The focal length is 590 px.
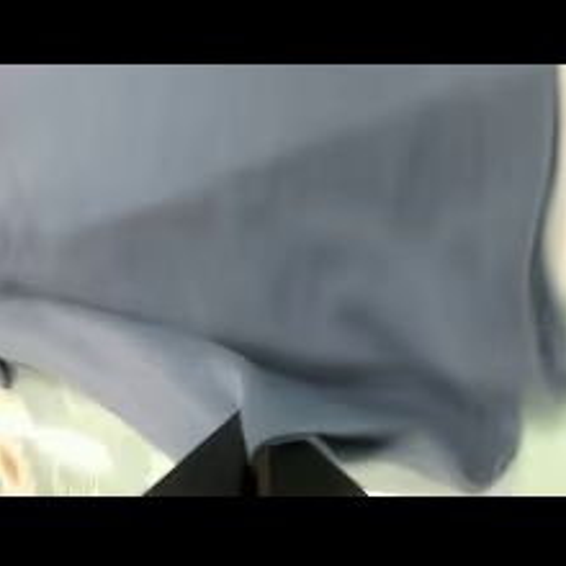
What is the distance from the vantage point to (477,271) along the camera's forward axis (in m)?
0.212

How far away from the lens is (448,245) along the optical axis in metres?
0.216

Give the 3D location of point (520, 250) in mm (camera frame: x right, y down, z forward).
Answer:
(78, -10, 200)

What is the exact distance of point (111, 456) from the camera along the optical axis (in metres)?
0.426

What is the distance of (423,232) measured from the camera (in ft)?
0.724

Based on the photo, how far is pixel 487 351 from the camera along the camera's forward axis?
217 mm

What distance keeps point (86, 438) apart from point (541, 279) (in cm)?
36.4

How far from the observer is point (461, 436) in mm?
233

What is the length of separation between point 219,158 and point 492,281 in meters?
0.127

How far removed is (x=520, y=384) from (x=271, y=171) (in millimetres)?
127

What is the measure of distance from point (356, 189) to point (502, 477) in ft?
0.404

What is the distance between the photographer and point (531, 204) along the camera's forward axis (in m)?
0.194

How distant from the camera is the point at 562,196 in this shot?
18.8cm

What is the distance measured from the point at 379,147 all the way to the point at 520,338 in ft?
0.274

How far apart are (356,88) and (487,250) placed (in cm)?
7.4

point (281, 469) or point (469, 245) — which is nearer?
point (281, 469)

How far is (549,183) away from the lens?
7.45 inches

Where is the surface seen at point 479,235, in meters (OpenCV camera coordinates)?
(0.067, -0.016, 0.208)

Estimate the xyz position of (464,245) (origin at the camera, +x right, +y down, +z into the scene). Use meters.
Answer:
(0.064, -0.013, 0.213)

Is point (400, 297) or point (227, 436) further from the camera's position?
point (400, 297)
